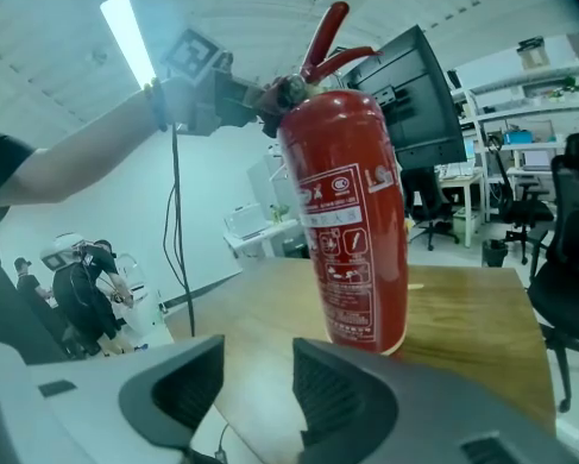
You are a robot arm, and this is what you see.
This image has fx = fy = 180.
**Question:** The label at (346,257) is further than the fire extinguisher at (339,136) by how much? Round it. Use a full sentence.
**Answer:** The depth offset of the label at (346,257) relative to the fire extinguisher at (339,136) is 0.03m.

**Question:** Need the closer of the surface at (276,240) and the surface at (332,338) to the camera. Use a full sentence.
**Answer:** When the surface at (276,240) and the surface at (332,338) are compared by distance to the camera, the closer is the surface at (332,338).

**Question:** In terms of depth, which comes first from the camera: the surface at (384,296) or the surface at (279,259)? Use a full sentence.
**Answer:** Looking at the surface at (384,296) and the surface at (279,259), what sits nearer the lens is the surface at (384,296).

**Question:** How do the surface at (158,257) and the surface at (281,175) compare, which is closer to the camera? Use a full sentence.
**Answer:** Depth-wise, of the surface at (158,257) and the surface at (281,175), the nearer is the surface at (281,175).

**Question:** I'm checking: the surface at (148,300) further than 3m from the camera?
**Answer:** No.

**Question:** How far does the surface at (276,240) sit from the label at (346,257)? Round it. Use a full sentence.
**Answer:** Measured point to point, the label at (346,257) and the surface at (276,240) are 1.99m apart.

